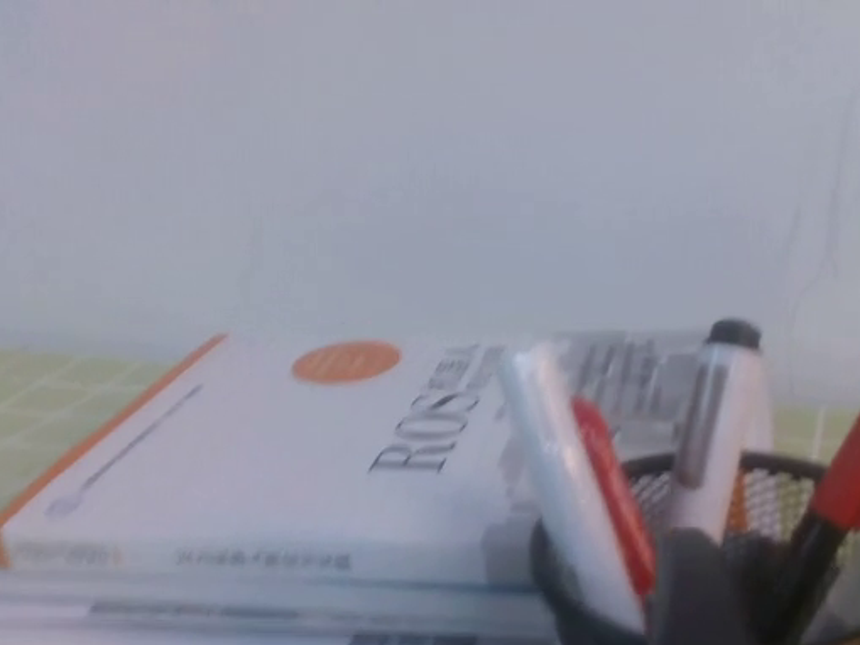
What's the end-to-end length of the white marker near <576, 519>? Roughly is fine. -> 7 centimetres
